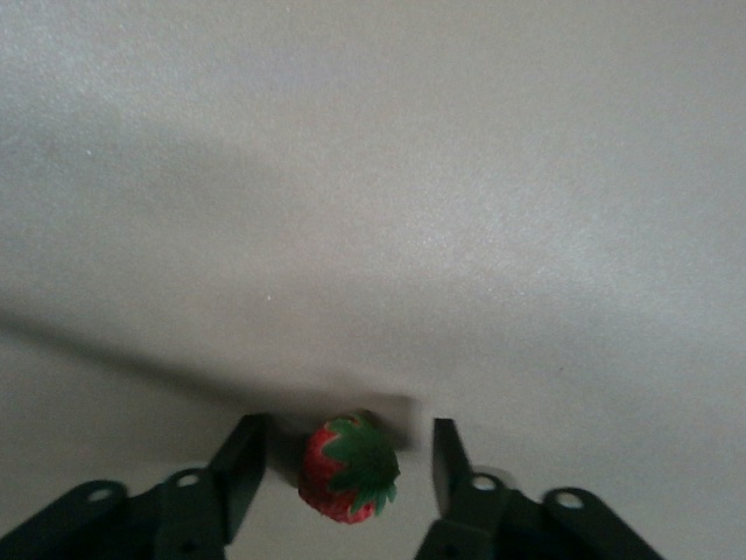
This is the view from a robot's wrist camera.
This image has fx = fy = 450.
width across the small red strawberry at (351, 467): 32 millimeters.
